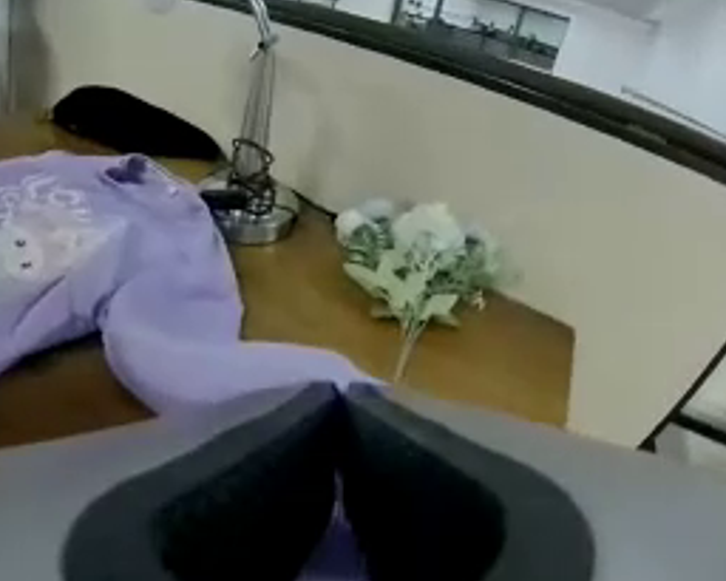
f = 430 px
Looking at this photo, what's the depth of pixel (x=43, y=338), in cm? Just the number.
32.3
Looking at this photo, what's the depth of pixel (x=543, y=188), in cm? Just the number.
49.2
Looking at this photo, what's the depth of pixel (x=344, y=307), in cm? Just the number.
48.9
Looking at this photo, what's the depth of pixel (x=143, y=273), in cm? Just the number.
40.9
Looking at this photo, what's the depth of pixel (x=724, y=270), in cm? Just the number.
43.9
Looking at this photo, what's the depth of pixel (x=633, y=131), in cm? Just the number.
42.7
